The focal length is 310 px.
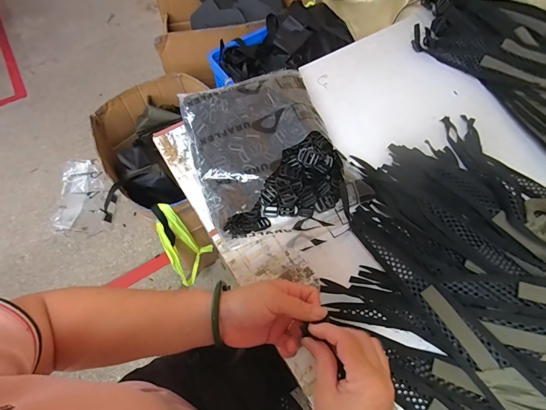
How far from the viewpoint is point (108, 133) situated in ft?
3.579

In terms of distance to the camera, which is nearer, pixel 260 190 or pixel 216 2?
pixel 260 190

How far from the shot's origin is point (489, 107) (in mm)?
660

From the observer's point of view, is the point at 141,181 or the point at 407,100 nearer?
the point at 407,100

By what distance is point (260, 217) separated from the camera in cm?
54.1

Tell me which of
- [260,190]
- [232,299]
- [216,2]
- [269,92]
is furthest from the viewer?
[216,2]

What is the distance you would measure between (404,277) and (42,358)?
0.446 meters

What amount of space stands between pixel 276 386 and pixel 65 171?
1401 mm

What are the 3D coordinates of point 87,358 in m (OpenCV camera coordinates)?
(-0.195, 0.161, 0.326)

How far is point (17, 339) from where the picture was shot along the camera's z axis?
26.9 centimetres

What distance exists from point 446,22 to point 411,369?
0.740m

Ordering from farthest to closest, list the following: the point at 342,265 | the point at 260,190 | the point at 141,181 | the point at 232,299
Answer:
the point at 141,181 > the point at 260,190 > the point at 342,265 > the point at 232,299

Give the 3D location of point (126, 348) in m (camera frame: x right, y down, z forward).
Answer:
(-0.157, 0.154, 0.334)

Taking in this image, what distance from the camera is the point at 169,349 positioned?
1.124 ft

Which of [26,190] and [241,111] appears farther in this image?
[26,190]

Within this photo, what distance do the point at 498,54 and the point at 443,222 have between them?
17.36 inches

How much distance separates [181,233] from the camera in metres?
0.906

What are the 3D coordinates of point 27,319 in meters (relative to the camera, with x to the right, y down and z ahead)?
(-0.230, 0.108, 0.292)

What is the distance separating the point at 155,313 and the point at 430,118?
629 millimetres

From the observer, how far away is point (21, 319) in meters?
0.285

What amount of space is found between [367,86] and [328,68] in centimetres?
10.1

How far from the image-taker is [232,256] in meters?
0.513

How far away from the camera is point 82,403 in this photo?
0.763ft
